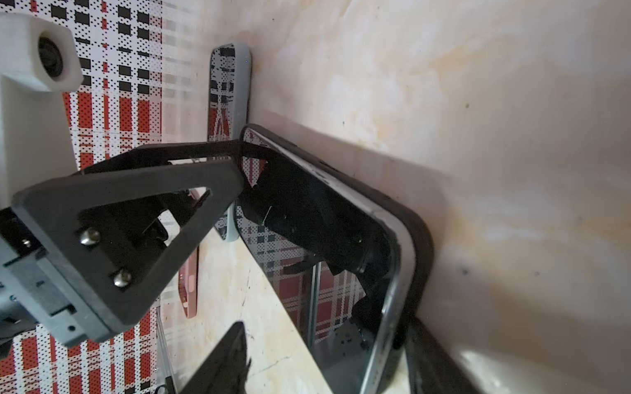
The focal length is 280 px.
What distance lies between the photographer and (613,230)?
0.06 m

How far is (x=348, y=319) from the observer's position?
0.10 m

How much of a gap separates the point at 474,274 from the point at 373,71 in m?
0.07

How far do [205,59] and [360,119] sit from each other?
0.26m

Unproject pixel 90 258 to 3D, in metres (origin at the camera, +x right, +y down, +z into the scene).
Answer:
(-0.092, 0.023, 0.117)

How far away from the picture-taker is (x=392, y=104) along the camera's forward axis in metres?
0.10

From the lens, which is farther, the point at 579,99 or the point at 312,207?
the point at 312,207

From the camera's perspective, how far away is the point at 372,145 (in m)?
0.11

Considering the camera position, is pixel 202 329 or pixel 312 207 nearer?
pixel 312 207

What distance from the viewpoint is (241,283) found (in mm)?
234

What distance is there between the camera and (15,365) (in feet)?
1.98

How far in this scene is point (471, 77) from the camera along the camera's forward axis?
76mm

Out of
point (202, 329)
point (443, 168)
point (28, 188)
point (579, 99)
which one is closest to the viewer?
point (579, 99)

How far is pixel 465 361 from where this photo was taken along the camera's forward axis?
84 mm

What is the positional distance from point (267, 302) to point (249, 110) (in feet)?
0.42

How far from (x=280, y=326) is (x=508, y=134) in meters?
0.16

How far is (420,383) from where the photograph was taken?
0.269 ft

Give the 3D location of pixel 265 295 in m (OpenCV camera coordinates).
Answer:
(-0.034, 0.064, 0.197)

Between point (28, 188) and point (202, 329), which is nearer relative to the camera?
point (28, 188)

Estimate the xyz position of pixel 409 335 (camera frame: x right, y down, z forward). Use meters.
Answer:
(0.030, 0.041, 0.091)

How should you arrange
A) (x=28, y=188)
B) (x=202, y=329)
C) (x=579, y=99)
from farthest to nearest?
1. (x=202, y=329)
2. (x=28, y=188)
3. (x=579, y=99)

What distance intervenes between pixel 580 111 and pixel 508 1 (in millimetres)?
32
